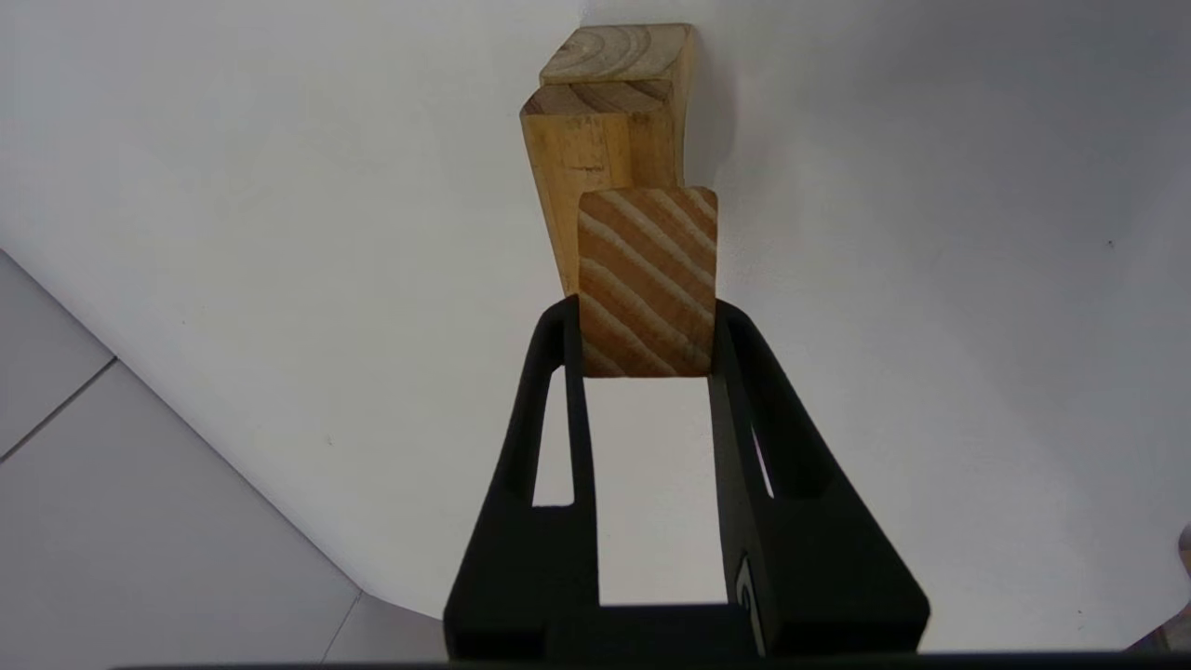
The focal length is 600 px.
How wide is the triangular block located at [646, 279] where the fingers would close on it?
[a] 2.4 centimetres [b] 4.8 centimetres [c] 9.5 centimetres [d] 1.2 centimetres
a
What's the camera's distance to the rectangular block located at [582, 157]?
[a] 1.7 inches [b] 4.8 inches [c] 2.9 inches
b
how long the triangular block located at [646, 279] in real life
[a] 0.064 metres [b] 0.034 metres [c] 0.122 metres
b
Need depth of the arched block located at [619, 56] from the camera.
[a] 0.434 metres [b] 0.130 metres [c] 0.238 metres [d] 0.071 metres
b
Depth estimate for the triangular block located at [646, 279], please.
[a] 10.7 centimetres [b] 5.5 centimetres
a
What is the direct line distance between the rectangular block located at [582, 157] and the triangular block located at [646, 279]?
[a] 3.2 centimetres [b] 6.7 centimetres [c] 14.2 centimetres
a
